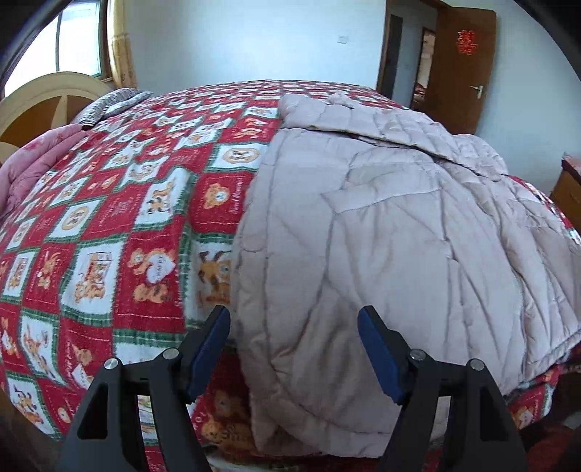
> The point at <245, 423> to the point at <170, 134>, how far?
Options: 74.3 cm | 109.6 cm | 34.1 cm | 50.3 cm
50.3 cm
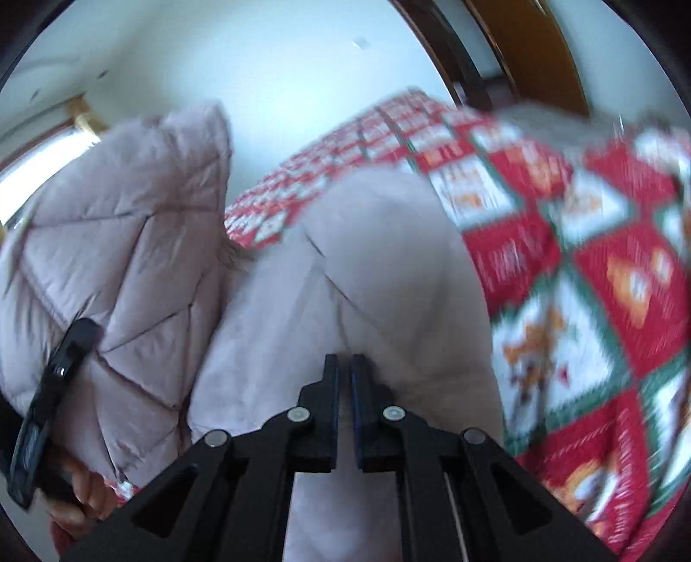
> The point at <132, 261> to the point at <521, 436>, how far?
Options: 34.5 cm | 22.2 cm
22.2 cm
